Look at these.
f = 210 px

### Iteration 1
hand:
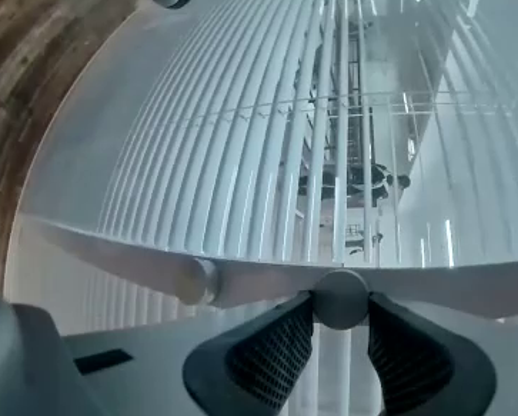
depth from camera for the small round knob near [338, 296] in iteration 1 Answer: ~10.6 centimeters

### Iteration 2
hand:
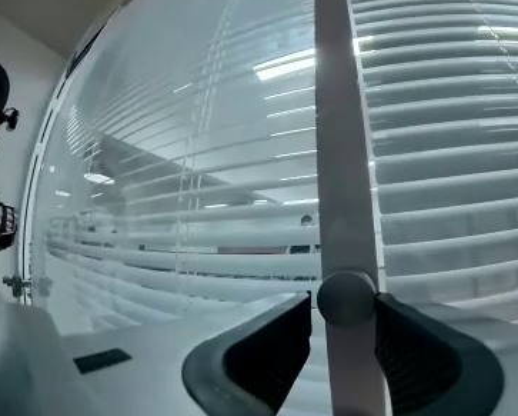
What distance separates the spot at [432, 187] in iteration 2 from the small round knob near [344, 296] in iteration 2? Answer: ~8.6 centimeters
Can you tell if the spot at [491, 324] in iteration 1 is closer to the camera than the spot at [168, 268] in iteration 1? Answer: Yes
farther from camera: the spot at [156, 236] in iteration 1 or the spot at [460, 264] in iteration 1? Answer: The spot at [156, 236] in iteration 1
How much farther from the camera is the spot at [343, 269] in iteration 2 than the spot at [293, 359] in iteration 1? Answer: 2.3 centimeters
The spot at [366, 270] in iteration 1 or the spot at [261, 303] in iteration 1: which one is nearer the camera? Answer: The spot at [366, 270] in iteration 1
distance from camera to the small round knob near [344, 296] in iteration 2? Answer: ~10.1 centimeters
